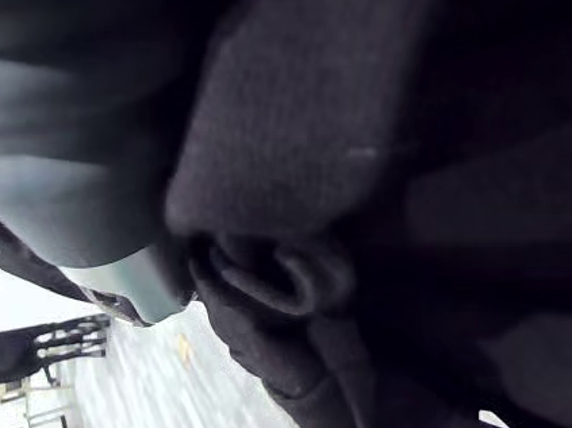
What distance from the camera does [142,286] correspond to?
0.075 meters

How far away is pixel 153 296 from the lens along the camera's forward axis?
7.8 cm

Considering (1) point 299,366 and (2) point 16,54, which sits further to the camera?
(1) point 299,366

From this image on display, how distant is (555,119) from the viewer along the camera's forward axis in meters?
0.077

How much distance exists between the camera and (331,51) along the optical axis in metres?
0.060

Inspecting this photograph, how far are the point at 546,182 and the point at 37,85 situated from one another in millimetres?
86

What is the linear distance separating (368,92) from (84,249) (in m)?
0.054

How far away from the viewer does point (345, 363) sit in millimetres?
84

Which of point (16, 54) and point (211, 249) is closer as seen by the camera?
point (16, 54)

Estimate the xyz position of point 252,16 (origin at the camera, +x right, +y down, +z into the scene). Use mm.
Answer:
(-5, -28, 57)

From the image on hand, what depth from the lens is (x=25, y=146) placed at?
5.8cm

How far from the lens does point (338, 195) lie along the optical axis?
0.066 meters

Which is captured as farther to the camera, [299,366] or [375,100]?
[299,366]

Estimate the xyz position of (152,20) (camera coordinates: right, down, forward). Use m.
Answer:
(-0.018, -0.026, 0.053)

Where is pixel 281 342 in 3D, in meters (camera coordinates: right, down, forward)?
(-0.001, 0.026, 0.085)

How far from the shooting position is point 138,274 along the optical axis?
7.3cm

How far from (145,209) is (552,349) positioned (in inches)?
3.14

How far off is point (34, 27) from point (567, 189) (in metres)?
0.089

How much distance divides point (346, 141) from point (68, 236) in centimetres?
5.0

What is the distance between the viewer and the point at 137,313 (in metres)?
0.082
